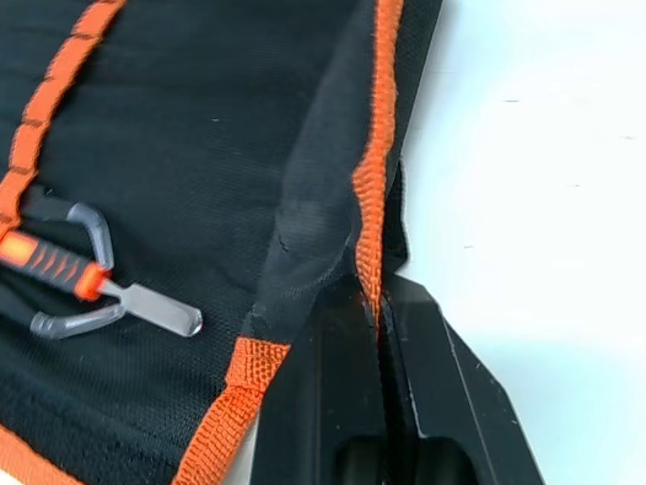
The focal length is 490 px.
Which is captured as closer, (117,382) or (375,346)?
(375,346)

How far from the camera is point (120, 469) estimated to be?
10.8 centimetres

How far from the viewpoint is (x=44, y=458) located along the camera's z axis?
0.114 m

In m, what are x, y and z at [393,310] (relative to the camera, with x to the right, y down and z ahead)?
(0.011, 0.010, 0.075)

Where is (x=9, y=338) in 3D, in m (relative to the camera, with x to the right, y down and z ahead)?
(-0.085, 0.026, 0.131)

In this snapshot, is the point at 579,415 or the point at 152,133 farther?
the point at 152,133

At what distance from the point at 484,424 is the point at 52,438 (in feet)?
0.343

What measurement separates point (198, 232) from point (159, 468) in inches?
2.26

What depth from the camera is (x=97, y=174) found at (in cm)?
14.7

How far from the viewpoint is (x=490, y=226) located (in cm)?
11.7

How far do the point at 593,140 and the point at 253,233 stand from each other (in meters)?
0.087

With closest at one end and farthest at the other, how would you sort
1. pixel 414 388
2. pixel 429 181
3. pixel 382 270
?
pixel 414 388
pixel 382 270
pixel 429 181

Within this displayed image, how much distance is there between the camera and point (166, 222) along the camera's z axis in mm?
134

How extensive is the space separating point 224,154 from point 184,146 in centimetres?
1.4

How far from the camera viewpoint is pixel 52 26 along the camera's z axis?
17.7 centimetres

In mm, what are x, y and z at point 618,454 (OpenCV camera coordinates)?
(57, 41, 93)

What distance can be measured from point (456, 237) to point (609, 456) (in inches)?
2.14

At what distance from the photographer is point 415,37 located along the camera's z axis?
0.127 m

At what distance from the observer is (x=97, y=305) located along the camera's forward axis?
129 millimetres

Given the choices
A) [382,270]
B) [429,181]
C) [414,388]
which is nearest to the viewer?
[414,388]

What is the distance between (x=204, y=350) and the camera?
118mm

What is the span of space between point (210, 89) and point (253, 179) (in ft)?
0.127
